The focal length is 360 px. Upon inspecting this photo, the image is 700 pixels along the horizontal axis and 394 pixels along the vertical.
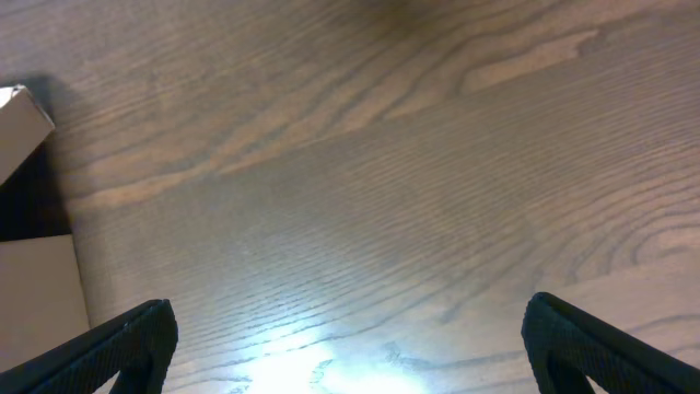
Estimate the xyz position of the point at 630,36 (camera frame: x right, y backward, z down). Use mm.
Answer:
(234, -290, -131)

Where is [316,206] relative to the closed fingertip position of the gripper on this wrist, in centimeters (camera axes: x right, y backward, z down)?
(-2.6, -21.0, -2.6)

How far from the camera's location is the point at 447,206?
29.9cm

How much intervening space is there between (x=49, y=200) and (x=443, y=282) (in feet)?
1.17

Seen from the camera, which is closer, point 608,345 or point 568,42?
point 608,345

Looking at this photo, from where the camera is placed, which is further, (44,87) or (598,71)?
(44,87)

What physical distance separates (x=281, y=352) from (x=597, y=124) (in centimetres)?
33.0

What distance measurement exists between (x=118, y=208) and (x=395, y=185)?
24.5 cm

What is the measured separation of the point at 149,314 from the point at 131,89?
296 millimetres

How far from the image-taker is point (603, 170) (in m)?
0.29

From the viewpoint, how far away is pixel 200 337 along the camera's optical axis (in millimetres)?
311

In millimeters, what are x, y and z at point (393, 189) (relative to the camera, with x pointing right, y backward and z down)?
(39, -301, -5)

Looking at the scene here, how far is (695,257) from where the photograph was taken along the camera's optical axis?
0.29 meters

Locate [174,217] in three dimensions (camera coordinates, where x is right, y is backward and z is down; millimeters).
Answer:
(-152, -311, 19)

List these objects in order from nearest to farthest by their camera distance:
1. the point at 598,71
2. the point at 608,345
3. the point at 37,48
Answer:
the point at 608,345 < the point at 598,71 < the point at 37,48

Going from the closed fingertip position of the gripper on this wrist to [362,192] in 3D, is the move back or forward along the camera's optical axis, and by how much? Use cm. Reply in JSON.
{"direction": "forward", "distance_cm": 20.8}

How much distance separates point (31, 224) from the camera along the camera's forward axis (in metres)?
0.32

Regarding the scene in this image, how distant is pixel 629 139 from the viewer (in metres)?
0.29

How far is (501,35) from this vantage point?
0.969 feet

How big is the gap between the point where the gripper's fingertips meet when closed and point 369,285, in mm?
213

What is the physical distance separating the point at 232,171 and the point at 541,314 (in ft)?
0.89

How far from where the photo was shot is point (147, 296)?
0.31 m

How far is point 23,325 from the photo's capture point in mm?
257

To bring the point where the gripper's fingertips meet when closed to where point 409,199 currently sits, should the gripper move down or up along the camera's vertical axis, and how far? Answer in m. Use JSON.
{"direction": "up", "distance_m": 0.031}

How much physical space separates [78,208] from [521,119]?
0.39 metres

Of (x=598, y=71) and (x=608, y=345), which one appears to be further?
(x=598, y=71)

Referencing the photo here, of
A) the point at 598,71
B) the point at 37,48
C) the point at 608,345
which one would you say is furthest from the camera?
the point at 37,48
